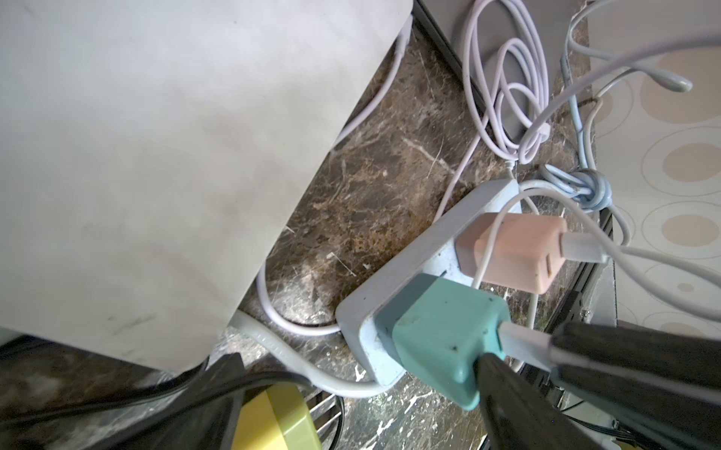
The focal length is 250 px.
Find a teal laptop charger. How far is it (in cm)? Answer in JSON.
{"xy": [444, 338], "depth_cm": 9.8}
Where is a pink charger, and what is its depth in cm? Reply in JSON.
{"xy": [511, 253], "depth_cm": 13.5}
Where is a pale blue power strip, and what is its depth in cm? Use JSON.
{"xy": [389, 288], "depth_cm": 13.5}
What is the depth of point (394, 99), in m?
0.163
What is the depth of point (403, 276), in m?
0.140
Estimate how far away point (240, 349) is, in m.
0.120
